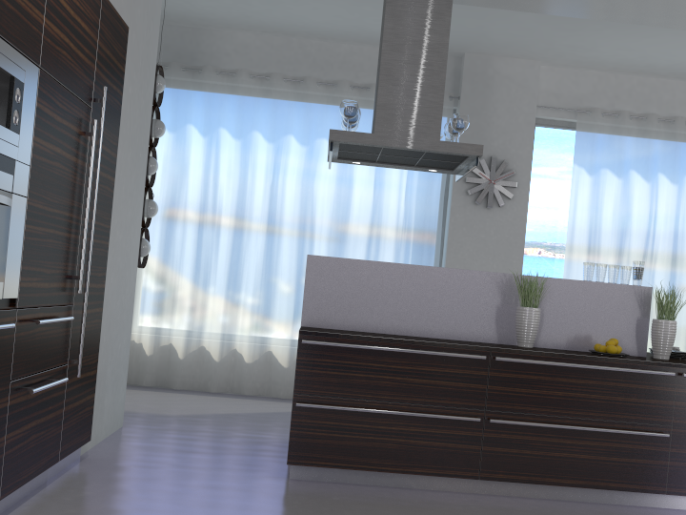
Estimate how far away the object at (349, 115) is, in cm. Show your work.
Edge pixels: (348, 99), (353, 130)
True size ≈ 20.5 cm
Size in the image = √((353 − 348)² + (130 − 99)²) = 31 px
Focal length ≈ 840 px
Depth = focal length × true size / size in the image = 840 × 20.5 / 31 = 555.5 cm
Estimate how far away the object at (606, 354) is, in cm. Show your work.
Edge pixels: (587, 353), (631, 356)
True size ≈ 26.6 cm
Size in the image = √((631 − 587)² + (356 − 353)²) = 44 px
Depth = focal length × true size / size in the image = 840 × 26.6 / 44 = 507.8 cm
